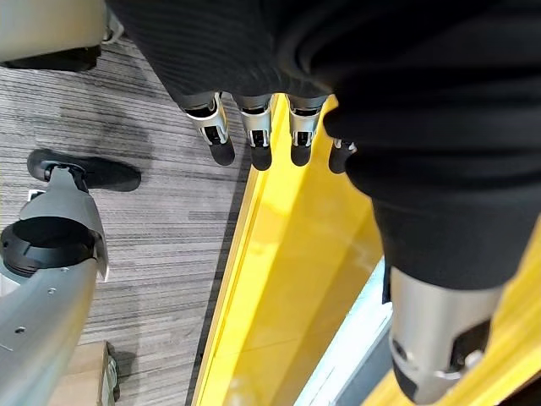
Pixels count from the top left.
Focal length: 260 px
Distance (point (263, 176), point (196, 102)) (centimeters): 35.7
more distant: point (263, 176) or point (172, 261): point (172, 261)
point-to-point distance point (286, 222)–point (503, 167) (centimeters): 50.0
